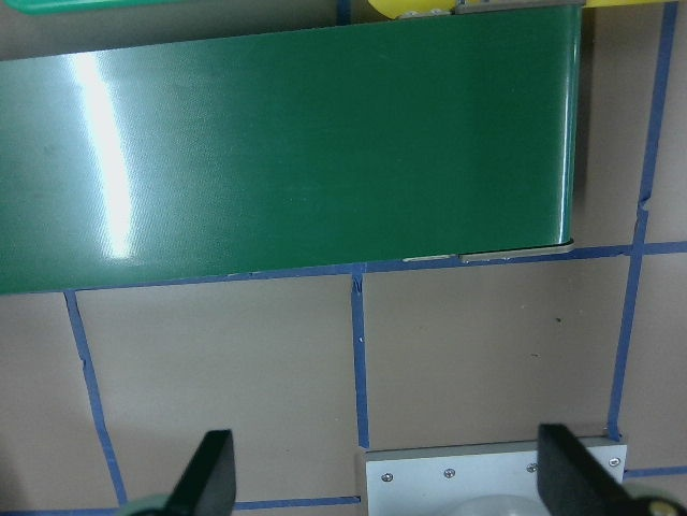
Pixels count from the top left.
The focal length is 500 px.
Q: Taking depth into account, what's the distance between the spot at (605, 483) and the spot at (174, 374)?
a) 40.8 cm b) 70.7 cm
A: a) 40.8 cm
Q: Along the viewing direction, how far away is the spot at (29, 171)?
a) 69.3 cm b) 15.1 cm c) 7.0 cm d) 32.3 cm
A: d) 32.3 cm
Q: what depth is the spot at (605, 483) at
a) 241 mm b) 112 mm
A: b) 112 mm
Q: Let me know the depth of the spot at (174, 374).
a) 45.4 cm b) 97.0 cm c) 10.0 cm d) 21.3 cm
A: a) 45.4 cm
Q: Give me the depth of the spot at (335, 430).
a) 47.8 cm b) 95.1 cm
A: a) 47.8 cm
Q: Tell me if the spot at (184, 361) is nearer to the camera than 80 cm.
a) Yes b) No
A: a) Yes
